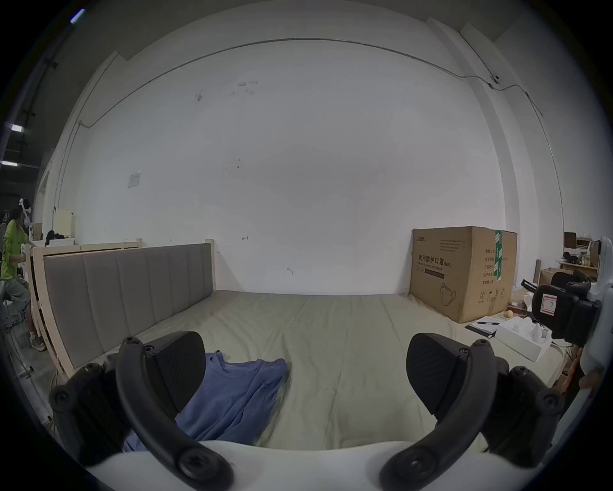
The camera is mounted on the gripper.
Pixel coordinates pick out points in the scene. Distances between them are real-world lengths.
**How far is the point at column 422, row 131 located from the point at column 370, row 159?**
0.65 meters

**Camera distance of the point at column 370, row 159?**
1.21 meters

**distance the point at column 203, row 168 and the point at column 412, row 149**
1.72 meters

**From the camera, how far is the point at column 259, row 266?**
1.27 meters

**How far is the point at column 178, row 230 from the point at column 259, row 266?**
0.78 meters

